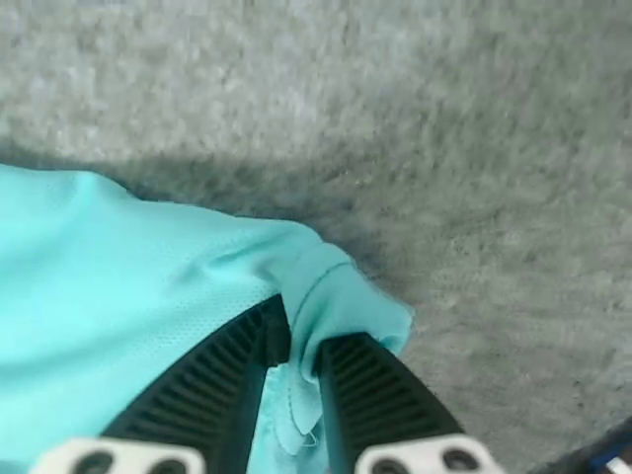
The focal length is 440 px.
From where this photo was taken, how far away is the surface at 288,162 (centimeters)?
13.2 centimeters.

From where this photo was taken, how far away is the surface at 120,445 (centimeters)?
7.3 centimeters.

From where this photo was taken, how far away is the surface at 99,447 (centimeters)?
7.2 centimeters.

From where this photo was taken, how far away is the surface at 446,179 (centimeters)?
13.5 centimeters.

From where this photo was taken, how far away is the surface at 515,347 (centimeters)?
15.6 centimeters.

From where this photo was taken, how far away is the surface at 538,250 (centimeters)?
14.3 centimeters.

